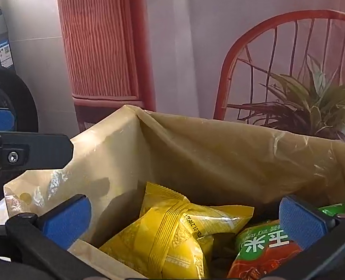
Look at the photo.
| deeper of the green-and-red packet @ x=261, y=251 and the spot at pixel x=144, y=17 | spot at pixel x=144, y=17 |
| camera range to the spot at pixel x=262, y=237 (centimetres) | 22 |
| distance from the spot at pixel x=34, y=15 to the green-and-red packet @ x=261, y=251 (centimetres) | 107 |
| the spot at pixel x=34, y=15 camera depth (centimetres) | 94 |
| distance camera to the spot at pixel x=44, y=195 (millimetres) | 231 |
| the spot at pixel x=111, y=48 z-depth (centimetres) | 56 |
